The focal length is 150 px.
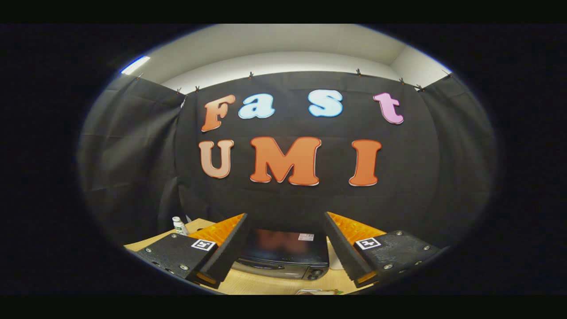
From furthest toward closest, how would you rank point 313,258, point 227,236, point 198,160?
1. point 198,160
2. point 313,258
3. point 227,236

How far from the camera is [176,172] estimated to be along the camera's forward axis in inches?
37.68

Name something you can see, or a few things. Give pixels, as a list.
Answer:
- small white bottle (179, 225)
- tabletop (261, 283)
- toaster oven (283, 254)

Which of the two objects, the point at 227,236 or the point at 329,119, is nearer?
the point at 227,236

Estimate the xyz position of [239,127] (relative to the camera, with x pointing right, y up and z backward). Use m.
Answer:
(-0.287, 0.259, -0.812)

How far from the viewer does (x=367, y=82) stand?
0.66m

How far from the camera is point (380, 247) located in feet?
0.20

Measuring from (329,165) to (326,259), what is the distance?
0.49 metres

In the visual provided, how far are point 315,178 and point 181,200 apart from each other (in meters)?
1.11

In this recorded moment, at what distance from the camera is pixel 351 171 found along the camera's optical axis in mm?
677

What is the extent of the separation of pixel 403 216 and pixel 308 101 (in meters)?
0.96

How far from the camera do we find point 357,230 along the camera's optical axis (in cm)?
9.7

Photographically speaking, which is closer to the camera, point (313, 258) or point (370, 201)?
point (313, 258)

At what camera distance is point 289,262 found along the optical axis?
359mm

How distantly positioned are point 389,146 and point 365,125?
0.626 ft

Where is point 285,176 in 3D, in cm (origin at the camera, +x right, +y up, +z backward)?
(-0.6, -6.3, -74.6)

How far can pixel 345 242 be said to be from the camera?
0.08 meters

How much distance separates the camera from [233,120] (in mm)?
824
